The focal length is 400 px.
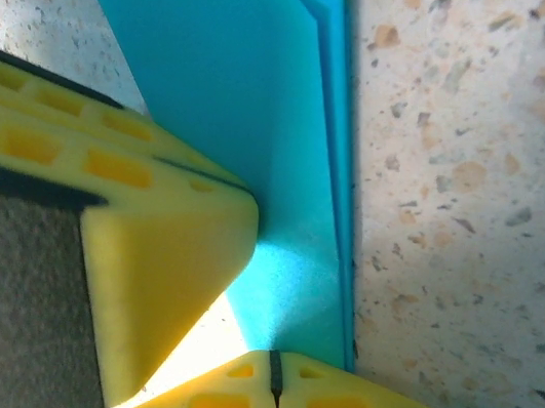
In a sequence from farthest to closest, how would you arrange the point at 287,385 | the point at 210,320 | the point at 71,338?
the point at 210,320, the point at 287,385, the point at 71,338

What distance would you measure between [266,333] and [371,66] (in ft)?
0.194

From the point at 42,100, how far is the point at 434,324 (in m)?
0.080

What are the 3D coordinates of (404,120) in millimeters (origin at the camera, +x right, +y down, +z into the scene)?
(21, -13, 63)

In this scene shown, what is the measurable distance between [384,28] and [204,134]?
0.040m

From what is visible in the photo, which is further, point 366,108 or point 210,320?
point 210,320

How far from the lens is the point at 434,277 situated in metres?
0.066

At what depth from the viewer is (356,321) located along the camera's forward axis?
7.7 centimetres

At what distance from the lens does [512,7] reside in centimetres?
5.2

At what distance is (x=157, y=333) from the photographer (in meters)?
0.060

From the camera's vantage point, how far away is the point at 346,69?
2.58 inches

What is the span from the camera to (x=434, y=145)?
61 mm

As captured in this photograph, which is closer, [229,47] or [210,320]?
[229,47]

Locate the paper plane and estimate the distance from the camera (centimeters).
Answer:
(254, 109), 7.6 centimeters

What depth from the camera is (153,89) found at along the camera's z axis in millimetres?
90

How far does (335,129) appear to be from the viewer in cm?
6.8

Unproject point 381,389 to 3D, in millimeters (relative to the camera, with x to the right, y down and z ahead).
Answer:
(19, 33, 69)

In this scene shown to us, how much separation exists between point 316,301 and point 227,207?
27mm
